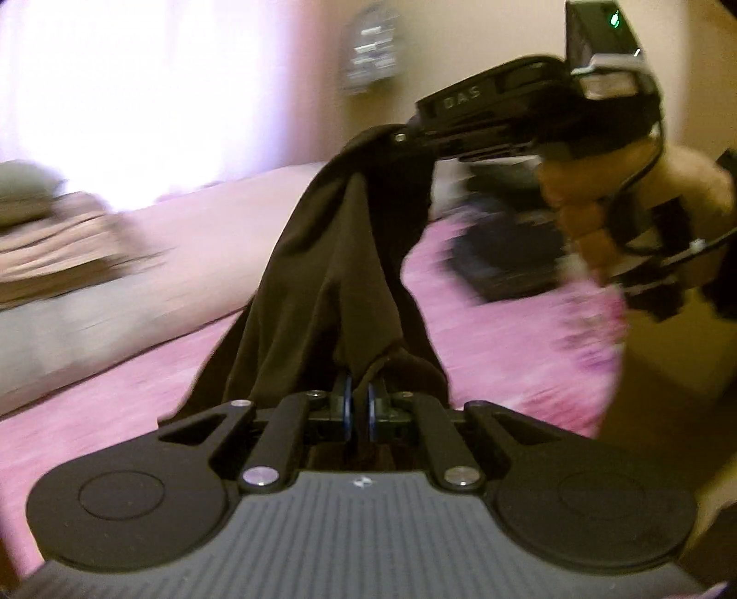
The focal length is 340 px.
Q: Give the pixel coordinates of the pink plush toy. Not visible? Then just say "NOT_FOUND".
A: NOT_FOUND
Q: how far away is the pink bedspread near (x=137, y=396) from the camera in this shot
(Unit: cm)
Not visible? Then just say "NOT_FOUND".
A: About 50.9 cm.
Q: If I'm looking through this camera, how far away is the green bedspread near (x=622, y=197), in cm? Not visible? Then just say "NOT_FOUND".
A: NOT_FOUND
